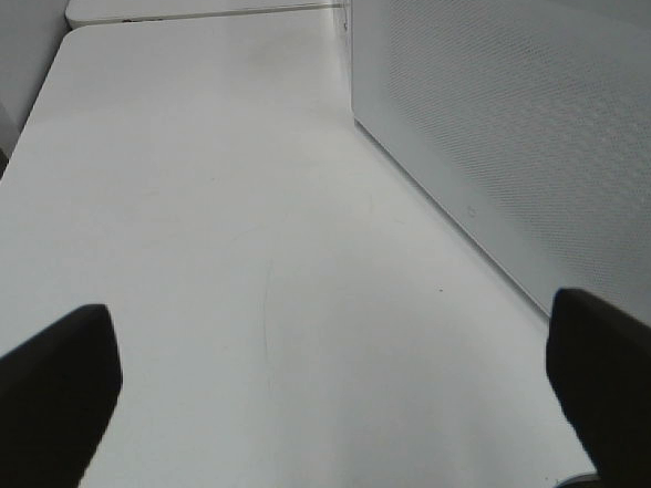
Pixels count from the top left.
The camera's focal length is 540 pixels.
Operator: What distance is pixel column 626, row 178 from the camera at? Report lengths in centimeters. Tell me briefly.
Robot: Pixel column 626, row 178 sits 27.4 cm from the camera.
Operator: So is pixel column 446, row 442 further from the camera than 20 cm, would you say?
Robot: Yes.
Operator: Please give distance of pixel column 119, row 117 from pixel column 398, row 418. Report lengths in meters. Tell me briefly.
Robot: Between pixel column 119, row 117 and pixel column 398, row 418, the distance is 0.410 m.
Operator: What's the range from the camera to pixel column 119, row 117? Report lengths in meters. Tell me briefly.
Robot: The range from the camera to pixel column 119, row 117 is 0.564 m.
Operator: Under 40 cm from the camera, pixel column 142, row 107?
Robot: No.
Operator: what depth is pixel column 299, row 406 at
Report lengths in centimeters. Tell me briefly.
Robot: The z-distance from the camera to pixel column 299, row 406 is 36.6 cm.
